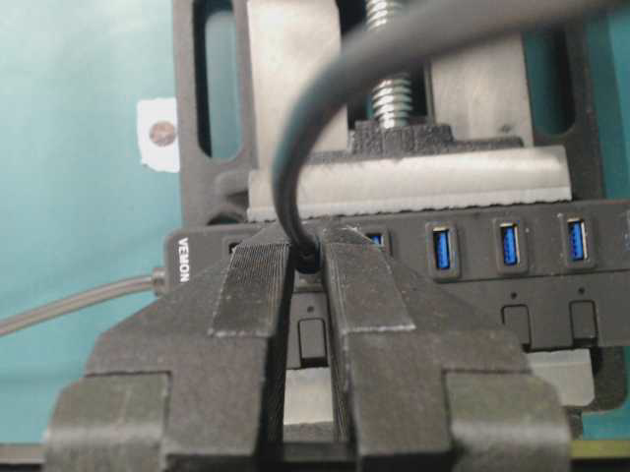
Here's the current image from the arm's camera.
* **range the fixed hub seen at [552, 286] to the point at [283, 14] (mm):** 133
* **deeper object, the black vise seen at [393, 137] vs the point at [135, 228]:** point at [135, 228]
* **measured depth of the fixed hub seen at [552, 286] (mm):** 195
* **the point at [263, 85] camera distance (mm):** 229
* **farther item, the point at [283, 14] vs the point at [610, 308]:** point at [283, 14]
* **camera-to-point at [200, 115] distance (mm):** 252
